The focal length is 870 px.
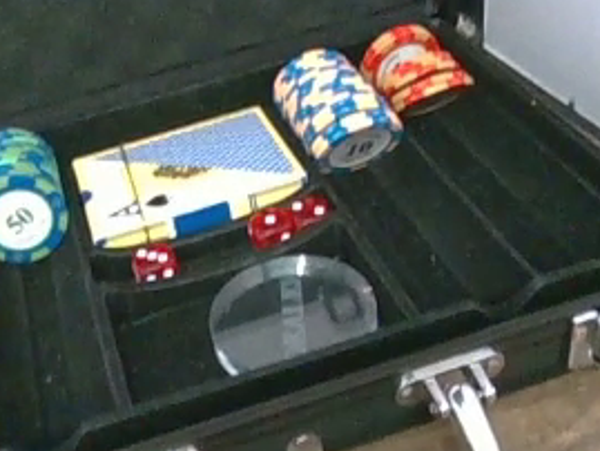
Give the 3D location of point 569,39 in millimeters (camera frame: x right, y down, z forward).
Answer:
(142, -98, 471)

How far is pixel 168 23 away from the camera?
1.355ft

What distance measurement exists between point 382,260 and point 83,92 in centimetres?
17.4

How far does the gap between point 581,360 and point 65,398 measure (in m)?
0.172

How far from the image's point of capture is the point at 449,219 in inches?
13.38

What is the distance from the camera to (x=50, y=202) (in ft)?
1.176

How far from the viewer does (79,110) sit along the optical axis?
0.399 m

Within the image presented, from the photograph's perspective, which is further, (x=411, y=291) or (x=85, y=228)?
(x=85, y=228)

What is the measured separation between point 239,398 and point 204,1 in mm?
226

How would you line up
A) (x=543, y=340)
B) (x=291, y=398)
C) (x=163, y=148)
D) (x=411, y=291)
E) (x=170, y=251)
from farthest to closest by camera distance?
(x=163, y=148) > (x=170, y=251) > (x=411, y=291) > (x=543, y=340) > (x=291, y=398)

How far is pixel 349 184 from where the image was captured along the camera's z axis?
0.369 metres

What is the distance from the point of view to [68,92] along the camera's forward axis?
40.7cm

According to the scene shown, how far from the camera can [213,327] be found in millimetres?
309

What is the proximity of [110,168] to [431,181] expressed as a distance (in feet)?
0.456

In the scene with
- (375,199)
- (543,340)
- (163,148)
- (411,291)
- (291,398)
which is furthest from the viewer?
(163,148)

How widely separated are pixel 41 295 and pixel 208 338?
76 millimetres

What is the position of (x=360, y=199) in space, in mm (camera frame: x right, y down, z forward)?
(24, -10, 361)

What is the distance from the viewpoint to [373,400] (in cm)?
26.7

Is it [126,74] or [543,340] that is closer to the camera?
[543,340]

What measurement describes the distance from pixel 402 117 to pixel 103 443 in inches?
8.32

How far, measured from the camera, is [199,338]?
0.316 m

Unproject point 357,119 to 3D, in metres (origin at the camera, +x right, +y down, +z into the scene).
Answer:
(0.023, -0.043, 0.359)

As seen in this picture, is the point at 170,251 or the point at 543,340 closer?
the point at 543,340
